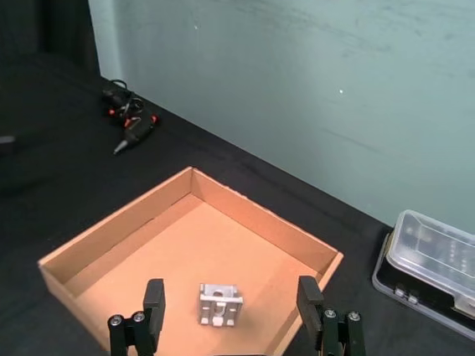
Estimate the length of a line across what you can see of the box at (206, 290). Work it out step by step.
Physical size ≈ 20.3 cm
Edge pixels: (93, 226), (291, 339)
Apparent size = √((291 - 93)² + (339 - 226)²) = 228 px
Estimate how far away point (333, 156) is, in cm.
72.3
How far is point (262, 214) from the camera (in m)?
0.37
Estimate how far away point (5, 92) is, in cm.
60.4
